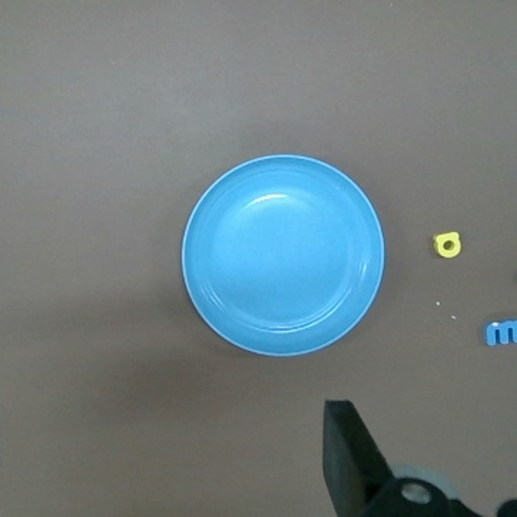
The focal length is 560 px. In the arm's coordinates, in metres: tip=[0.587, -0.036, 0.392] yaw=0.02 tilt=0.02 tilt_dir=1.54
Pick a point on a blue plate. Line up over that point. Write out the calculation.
Blue plate: at (282, 245)
Going straight down, the gripper lands at: (186, 241)
Offset right in the picture ≈ 0.096 m
Offset up in the picture ≈ -0.009 m
Picture right, in the arm's axes = (cos(yaw), sin(yaw)) = (cos(0.02), sin(0.02)) = (1.000, 0.020)
Picture up, in the arm's axes = (-sin(yaw), cos(yaw)) = (-0.020, 1.000)
Move = offset right × picture right + offset up × picture up = 0.096 × (1.000, 0.020) + (-0.009) × (-0.020, 1.000) = (0.096, -0.007) m
Goal = tip + move = (0.587, -0.036) + (0.096, -0.007) = (0.683, -0.043) m
Distance to move = √(0.096² + (-0.007)²) = 0.096 m
Lined up before the move (within 0.02 m)? 0.096 ≥ 0.02, so no
